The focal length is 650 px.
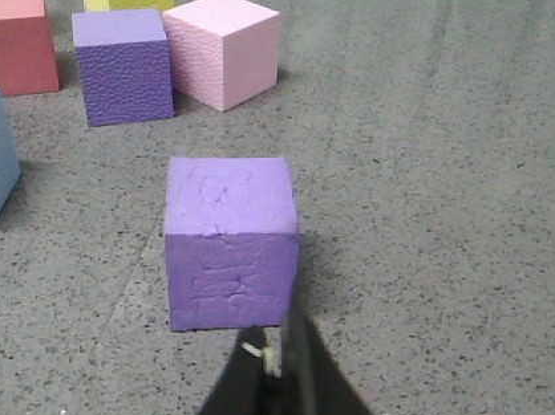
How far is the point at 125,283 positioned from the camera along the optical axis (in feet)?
1.09

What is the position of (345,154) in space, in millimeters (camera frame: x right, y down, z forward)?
(46, -36, 437)

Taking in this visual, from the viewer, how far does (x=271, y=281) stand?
29.5 cm

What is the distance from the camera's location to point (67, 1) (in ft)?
2.12

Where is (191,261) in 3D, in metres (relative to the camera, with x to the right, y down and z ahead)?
(-0.037, 0.024, 0.283)

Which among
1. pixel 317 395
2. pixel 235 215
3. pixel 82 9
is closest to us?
pixel 317 395

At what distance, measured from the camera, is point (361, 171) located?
42.0 cm

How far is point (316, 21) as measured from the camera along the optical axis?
2.048 feet

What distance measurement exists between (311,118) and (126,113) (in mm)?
131

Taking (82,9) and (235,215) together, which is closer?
(235,215)

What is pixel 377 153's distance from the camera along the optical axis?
0.44 metres

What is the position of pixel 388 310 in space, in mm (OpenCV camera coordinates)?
(54, 51, 323)

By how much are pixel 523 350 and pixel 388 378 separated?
0.07 meters

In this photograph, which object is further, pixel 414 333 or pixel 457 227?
pixel 457 227

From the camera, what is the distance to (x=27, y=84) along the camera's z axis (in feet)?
1.58

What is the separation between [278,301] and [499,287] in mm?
119

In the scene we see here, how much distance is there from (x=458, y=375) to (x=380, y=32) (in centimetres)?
39.4

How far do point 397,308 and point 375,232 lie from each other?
0.06m

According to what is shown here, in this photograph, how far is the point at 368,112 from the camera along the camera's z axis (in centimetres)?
48.5

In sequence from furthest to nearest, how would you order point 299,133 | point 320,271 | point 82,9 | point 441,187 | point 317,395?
1. point 82,9
2. point 299,133
3. point 441,187
4. point 320,271
5. point 317,395

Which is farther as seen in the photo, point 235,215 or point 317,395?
point 235,215

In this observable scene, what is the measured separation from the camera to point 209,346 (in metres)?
0.30

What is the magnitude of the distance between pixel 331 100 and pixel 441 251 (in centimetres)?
17.9
